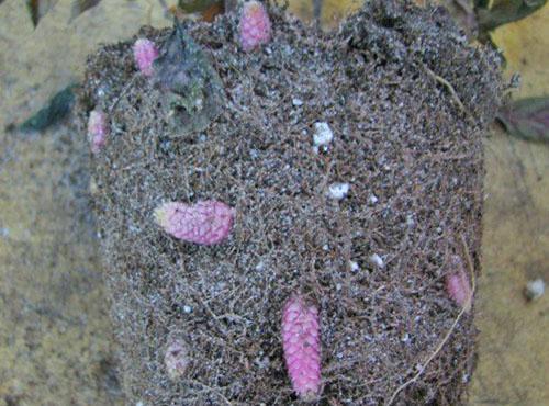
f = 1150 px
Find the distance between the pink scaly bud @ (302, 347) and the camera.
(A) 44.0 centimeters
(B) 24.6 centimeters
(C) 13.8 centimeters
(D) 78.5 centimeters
(B)
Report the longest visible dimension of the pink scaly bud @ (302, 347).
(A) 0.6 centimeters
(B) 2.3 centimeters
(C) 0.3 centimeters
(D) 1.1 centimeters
(B)
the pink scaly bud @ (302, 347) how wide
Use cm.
0.8 centimeters.
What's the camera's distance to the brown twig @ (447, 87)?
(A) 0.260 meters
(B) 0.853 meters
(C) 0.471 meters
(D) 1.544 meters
(A)
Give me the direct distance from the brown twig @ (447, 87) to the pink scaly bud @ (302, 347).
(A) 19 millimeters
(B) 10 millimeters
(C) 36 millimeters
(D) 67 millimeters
(D)
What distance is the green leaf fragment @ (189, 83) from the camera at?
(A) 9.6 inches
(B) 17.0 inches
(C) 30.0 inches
(A)
